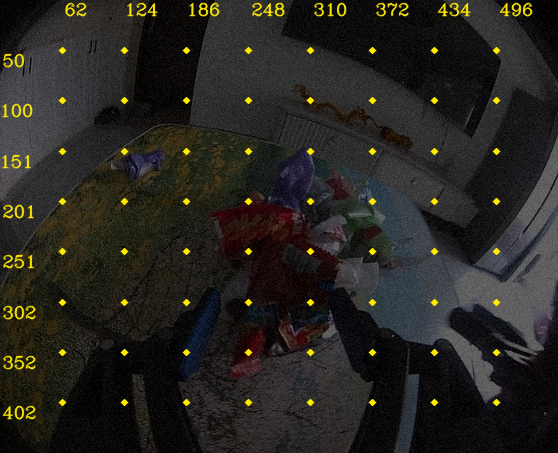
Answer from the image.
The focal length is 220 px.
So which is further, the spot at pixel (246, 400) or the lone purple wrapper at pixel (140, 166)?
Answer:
the lone purple wrapper at pixel (140, 166)
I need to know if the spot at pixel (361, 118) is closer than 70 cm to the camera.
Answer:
no
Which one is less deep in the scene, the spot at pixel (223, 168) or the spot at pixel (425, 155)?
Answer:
the spot at pixel (223, 168)
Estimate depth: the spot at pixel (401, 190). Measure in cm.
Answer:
124.0 cm
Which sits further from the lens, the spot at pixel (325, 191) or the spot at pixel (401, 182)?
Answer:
the spot at pixel (401, 182)
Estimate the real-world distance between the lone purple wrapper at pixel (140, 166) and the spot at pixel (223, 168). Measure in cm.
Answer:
12.1 cm
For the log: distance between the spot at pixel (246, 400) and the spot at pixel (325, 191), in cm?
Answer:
20.8 cm
